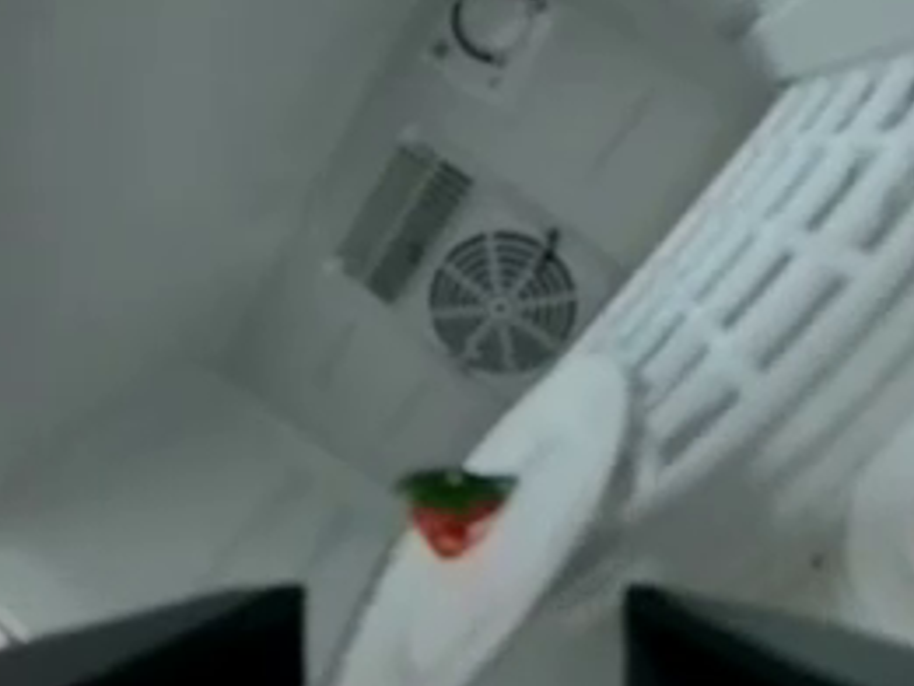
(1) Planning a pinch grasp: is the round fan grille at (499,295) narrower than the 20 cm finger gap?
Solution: Yep.
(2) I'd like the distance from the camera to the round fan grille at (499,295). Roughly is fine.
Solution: Around 0.28 m.
